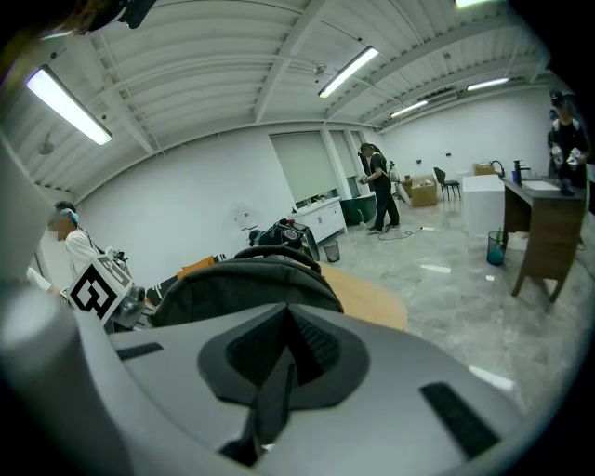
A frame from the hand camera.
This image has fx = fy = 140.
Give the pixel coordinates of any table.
x=372, y=293
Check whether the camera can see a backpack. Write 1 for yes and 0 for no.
1
